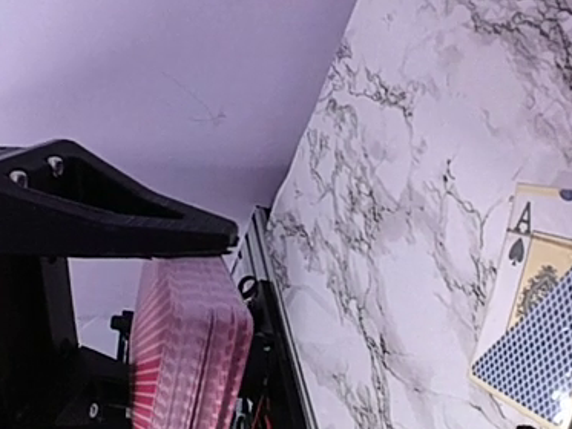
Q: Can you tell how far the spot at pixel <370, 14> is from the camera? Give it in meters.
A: Roughly 0.444 meters from the viewpoint.
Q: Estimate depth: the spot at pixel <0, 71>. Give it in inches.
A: Looks like 19.3 inches.
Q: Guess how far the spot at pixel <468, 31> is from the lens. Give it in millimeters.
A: Somewhere near 301 millimeters.
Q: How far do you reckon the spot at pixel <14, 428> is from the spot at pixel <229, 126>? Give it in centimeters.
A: Close to 46.9 centimeters.
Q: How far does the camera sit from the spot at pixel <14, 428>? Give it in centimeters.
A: Close to 15.1 centimeters.
